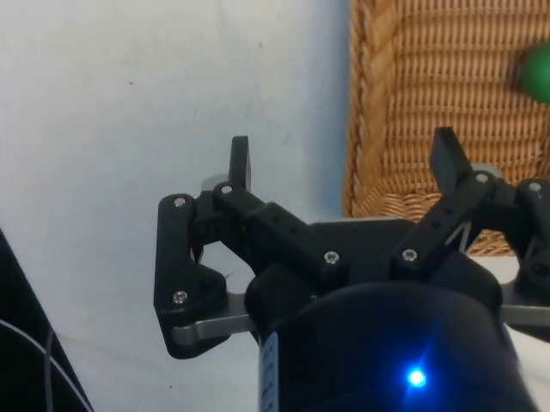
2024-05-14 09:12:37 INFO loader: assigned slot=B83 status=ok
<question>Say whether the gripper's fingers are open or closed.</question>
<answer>Open</answer>
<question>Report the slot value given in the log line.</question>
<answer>B83</answer>
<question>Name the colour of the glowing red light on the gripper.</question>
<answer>It's blue, not red</answer>
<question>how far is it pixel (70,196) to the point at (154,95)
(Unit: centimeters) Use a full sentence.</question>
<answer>The actual distance between pixel (70,196) and the point at (154,95) is close to 14.4 cm.</answer>
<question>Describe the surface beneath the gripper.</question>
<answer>A plain whitish surface</answer>
